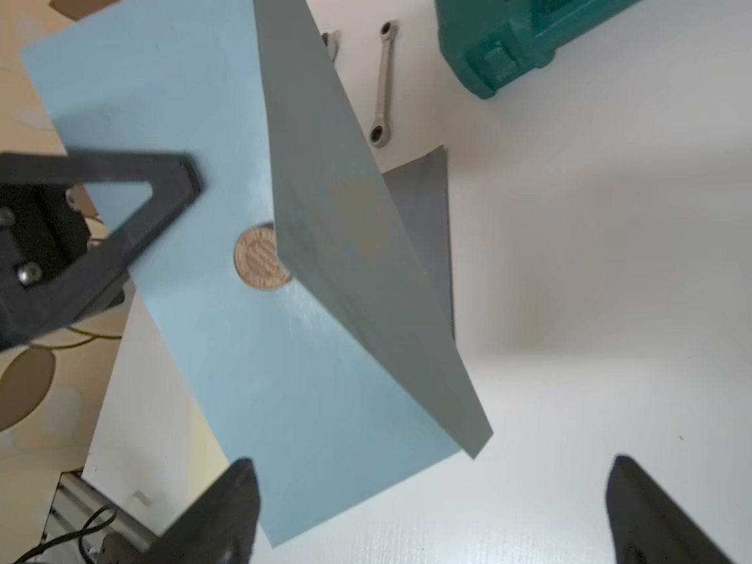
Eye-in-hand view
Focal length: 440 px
The Euclidean distance from the gripper fingertips to the pale blue paper envelope at <322, 368> is 0.114 m.
Looking through the camera, the small steel ratchet spanner at <383, 131> is about 0.424 m away.
